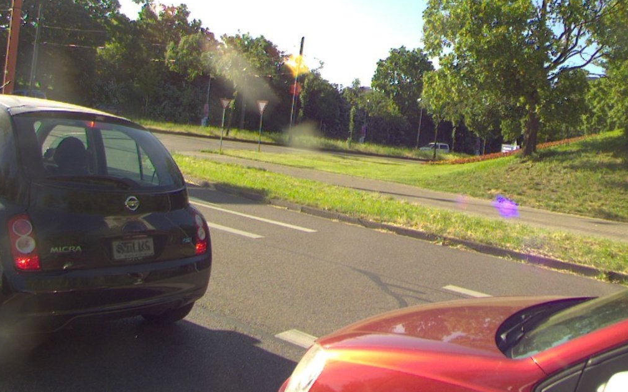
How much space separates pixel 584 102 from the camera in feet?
62.7

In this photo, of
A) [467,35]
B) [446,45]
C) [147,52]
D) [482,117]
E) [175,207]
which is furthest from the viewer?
[147,52]

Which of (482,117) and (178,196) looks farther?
(482,117)

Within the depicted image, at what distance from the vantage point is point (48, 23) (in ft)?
211

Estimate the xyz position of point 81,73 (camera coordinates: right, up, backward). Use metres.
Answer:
(-26.27, 13.53, -72.09)

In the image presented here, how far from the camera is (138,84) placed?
75071 millimetres

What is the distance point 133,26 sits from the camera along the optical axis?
74695mm

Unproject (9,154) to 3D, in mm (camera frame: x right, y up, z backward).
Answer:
(-1724, 235, -3684)

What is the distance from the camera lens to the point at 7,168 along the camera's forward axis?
146 inches

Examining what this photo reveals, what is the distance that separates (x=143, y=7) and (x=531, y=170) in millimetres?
64148

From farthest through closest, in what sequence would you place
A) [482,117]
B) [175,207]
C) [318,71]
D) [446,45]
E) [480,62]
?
1. [318,71]
2. [482,117]
3. [446,45]
4. [480,62]
5. [175,207]

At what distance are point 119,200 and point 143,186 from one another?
225 millimetres

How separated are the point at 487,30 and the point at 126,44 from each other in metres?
62.8

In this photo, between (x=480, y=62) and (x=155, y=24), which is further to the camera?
(x=155, y=24)

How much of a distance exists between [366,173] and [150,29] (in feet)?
179

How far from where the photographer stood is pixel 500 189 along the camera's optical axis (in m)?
20.3

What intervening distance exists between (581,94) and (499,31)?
3545 mm

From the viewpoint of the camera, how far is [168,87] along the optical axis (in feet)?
249

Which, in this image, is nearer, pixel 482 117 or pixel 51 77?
pixel 482 117

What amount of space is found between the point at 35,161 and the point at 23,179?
4.5 inches

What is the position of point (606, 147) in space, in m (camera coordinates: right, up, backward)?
(10.97, 1.72, -21.97)

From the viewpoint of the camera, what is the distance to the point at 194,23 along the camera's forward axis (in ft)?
257

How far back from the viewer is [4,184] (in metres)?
3.69
